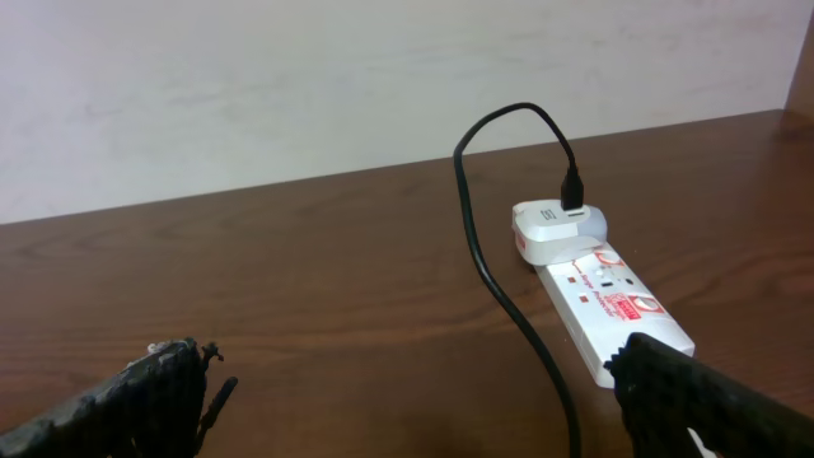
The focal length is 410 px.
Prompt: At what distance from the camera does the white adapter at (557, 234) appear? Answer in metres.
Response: 0.330 m

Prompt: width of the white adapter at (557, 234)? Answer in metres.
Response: 0.072 m

